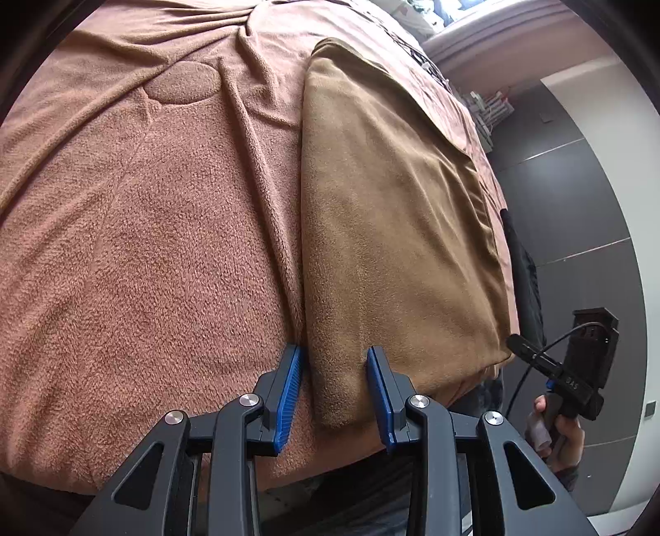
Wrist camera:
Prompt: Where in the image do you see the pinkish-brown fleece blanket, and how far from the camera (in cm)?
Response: (144, 248), 8.0 centimetres

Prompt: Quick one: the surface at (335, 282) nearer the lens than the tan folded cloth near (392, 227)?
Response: Yes

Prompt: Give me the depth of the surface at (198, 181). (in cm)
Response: Approximately 10.0 centimetres.

